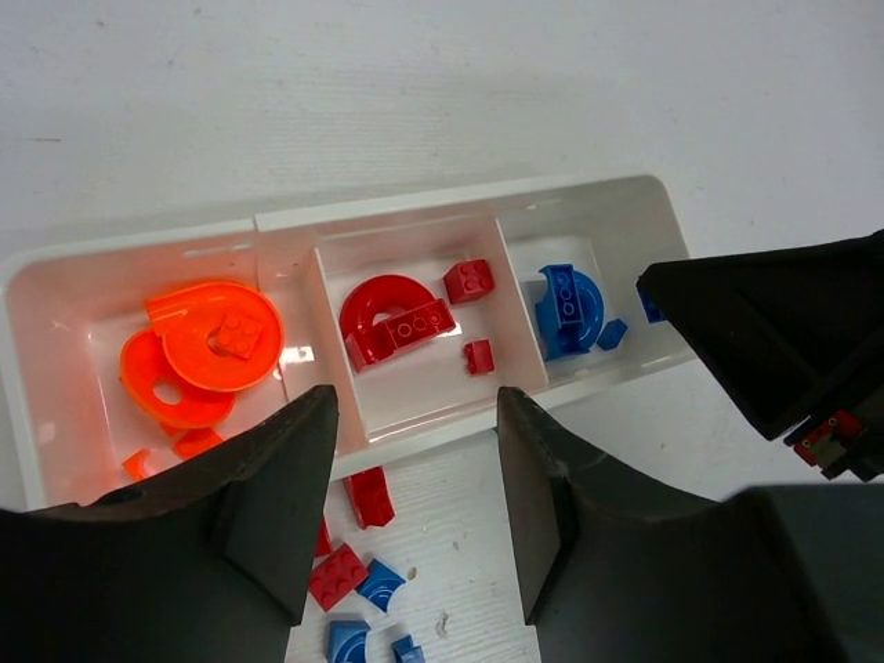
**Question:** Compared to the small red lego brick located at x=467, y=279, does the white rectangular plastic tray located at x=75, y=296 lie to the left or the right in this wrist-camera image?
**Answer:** left

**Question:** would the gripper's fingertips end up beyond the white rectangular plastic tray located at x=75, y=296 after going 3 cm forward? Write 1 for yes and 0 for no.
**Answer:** 0

